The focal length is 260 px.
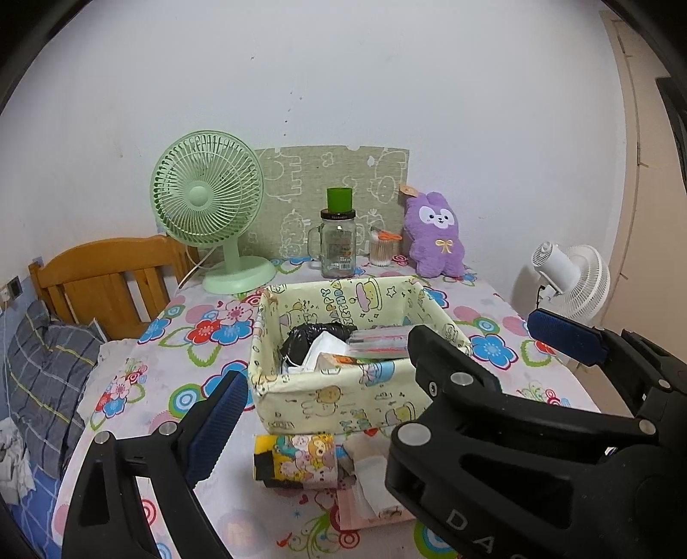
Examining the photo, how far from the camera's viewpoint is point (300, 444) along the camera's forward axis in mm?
209

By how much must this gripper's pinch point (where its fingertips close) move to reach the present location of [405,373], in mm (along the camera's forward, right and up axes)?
(74, 48, -24)

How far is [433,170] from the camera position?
595 mm

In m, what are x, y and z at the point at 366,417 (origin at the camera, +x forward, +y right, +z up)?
(0.229, 0.019, -0.109)

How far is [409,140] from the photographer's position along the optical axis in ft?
1.81

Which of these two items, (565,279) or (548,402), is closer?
(548,402)

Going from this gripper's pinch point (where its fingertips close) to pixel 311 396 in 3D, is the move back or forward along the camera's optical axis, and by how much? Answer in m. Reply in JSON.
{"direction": "forward", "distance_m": 0.065}

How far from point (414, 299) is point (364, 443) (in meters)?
0.18

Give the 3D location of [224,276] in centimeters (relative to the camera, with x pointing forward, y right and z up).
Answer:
(52.4, -26.1, 5.1)

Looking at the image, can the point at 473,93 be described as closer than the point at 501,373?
No

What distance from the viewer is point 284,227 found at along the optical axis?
2.083 ft

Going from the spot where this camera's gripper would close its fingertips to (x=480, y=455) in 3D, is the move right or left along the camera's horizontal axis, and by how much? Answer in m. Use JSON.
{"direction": "right", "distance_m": 0.030}

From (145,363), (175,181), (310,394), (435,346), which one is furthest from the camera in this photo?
(175,181)

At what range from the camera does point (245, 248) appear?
0.65 meters

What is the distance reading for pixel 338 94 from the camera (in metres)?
0.48

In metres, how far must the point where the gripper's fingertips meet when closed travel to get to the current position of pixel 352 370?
0.07

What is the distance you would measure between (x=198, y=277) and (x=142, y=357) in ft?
0.95

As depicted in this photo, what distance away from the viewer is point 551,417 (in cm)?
4.7

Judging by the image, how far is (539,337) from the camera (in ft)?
0.41

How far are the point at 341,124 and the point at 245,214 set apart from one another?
327 mm

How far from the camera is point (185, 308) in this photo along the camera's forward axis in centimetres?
45.0

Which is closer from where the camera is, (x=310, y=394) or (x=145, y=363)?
(x=310, y=394)

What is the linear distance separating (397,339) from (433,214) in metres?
0.42

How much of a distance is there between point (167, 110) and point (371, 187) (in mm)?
589

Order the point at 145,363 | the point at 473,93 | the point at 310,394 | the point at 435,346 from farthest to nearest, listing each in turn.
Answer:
the point at 473,93 > the point at 145,363 > the point at 310,394 > the point at 435,346

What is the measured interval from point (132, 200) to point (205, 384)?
609mm

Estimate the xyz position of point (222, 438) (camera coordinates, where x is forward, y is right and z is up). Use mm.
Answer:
(82, -47, -52)
